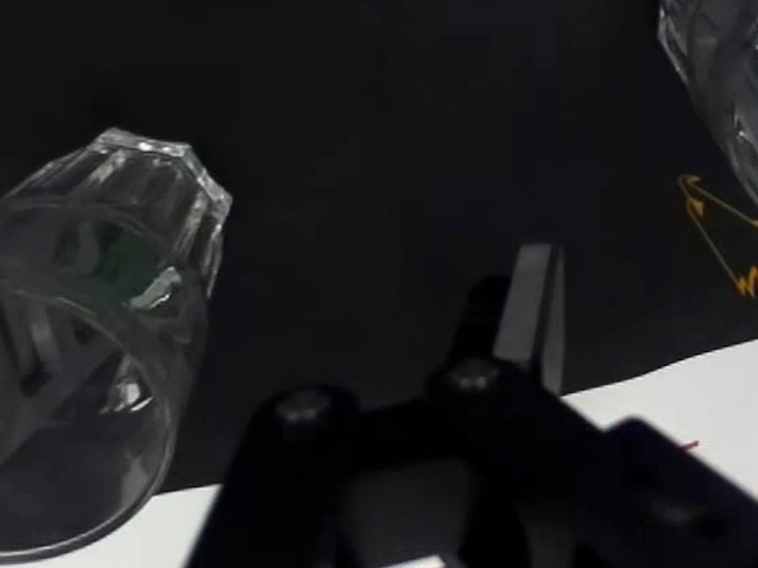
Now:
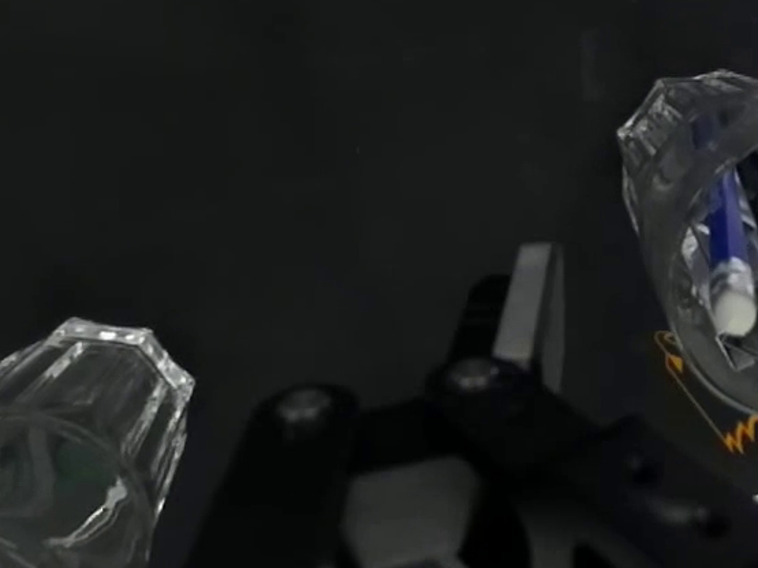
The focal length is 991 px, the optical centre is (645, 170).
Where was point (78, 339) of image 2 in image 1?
[119, 147]
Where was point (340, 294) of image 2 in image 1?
[377, 120]
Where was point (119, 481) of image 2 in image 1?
[173, 268]
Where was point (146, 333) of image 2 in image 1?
[185, 148]
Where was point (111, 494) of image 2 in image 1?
[166, 273]
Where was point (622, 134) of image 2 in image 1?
out of view
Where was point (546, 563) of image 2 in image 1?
on the gripper
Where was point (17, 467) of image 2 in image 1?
[83, 249]
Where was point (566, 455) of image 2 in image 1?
on the gripper
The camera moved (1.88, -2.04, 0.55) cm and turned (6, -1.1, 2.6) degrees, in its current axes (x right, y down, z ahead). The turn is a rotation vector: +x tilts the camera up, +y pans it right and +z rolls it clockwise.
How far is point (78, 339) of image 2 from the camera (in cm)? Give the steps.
In image 1: (119, 147)
Lens distortion: small
With the camera's turn undone = (119, 147) rotated by (-6, 1.1, -2.6) degrees = (143, 274)
Disparity in x = 143 - 78 = 65 px
Pixels from centre = 143 - 645 = -502 px
Depth = (focal length × move right - pixels from centre × move ahead) / disparity = (991 × 1.88 - (-502) × 0.55) / 65 = (1863.08 - (-276.1)) / 65 = 2139.18 / 65 = 32.9 cm
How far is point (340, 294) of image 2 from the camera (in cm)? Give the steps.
In image 1: (377, 120)
Lens distortion: small
With the camera's turn undone = (377, 120) rotated by (-6, 1.1, -2.6) degrees = (397, 236)
Disparity in y = 236 - 294 = -58 px
Pixels from centre = 236 - 170 = 66 px
Depth = (focal length × move down - pixels from centre × move ahead) / disparity = (991 × (-2.04) - 66 × 0.55) / (-58) = (-2021.64 - 36.3) / (-58) = -2057.94 / (-58) = 35.5 cm
